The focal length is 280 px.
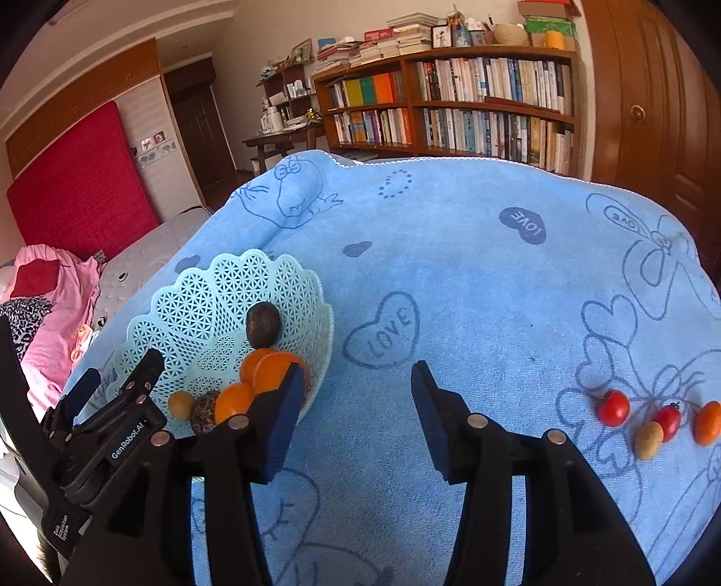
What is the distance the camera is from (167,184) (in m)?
2.61

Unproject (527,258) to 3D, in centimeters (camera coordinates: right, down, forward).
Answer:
(17.9, -4.0, 25.2)

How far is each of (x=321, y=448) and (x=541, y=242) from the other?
1.000 ft

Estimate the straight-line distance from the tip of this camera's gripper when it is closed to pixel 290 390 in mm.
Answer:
39

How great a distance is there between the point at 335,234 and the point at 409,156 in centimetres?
128.3

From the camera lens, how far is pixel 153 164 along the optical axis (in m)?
2.40

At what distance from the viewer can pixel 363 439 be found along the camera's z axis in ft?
0.55

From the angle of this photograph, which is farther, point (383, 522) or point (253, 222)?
point (253, 222)

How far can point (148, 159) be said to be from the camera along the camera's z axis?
2322mm

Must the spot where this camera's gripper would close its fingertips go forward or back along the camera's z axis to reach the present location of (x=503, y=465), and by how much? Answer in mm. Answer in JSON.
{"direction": "back", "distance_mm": 74}

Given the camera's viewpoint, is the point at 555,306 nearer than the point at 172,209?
Yes

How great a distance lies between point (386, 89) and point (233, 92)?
3.44 metres

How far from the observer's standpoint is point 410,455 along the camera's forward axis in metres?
0.15

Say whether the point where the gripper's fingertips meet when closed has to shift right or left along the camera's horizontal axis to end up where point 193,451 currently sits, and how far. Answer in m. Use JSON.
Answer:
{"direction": "left", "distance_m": 0.052}

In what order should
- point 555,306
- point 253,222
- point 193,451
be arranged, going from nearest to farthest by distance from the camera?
point 193,451 < point 555,306 < point 253,222

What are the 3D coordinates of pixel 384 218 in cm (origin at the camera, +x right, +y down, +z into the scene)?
(3.5, -10.4, 35.6)

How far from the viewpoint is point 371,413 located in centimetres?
18.1

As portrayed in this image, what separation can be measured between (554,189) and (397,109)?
4.158 feet

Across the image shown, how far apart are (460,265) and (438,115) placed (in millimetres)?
1237

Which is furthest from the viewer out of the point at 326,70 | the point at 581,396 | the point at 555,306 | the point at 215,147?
the point at 215,147

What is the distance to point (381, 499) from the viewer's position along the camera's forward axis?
0.14m

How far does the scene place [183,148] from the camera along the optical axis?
257.8 centimetres

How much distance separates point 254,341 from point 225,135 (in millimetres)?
5816

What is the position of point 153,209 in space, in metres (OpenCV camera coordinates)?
(-2.482, -1.066, 2.573)

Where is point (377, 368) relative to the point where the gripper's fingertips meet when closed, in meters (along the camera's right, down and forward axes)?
(0.014, 0.017, 0.076)

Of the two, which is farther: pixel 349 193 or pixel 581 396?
pixel 349 193

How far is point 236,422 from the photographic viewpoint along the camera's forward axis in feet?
0.24
